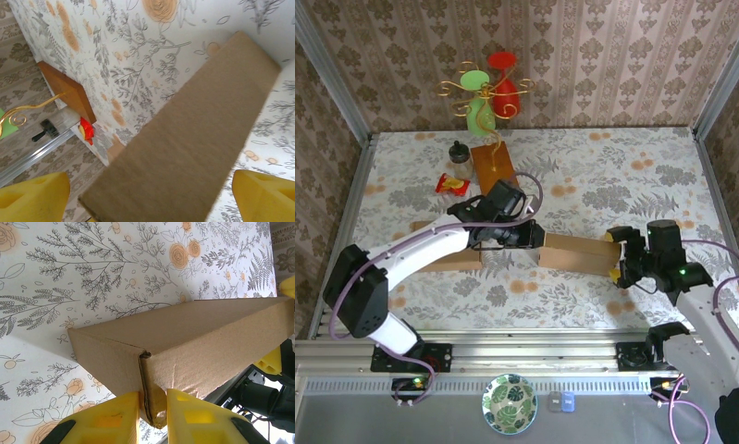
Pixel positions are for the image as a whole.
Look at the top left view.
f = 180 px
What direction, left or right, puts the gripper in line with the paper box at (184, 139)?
right
